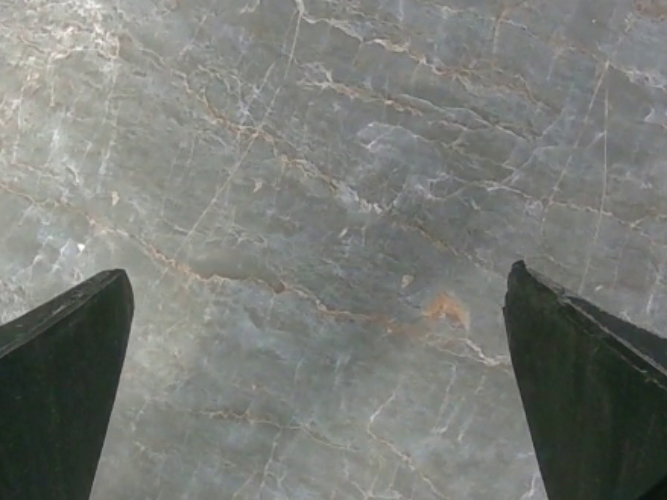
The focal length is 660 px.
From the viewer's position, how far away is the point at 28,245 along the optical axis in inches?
10.38

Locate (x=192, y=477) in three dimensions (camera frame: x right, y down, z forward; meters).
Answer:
(-0.061, 0.098, 0.288)

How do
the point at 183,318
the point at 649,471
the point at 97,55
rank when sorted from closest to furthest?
the point at 649,471
the point at 97,55
the point at 183,318

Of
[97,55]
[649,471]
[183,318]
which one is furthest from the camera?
[183,318]

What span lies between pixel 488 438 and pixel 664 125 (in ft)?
0.499

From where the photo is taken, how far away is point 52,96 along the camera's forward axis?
0.828ft

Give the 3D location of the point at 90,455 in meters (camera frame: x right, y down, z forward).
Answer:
(-0.046, 0.039, 0.126)

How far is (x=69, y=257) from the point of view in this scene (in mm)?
266

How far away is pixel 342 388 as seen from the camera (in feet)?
0.932

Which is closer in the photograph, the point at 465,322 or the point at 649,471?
the point at 649,471

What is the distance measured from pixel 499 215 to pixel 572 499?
171mm

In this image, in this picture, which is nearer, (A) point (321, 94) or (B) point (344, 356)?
(A) point (321, 94)

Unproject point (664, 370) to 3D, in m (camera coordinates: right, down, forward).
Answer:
(0.044, 0.016, 0.089)

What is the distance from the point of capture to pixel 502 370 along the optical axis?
28.7 centimetres

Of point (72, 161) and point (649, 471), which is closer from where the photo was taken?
point (649, 471)

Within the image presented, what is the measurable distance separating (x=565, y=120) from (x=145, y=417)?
214mm

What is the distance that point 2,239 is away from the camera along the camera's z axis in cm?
26.3

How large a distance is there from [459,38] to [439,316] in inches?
4.50

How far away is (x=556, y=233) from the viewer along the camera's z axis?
10.86 inches

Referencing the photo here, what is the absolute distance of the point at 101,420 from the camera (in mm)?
130

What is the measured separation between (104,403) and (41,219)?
15.4cm

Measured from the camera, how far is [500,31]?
0.258 m

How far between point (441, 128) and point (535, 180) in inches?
1.77
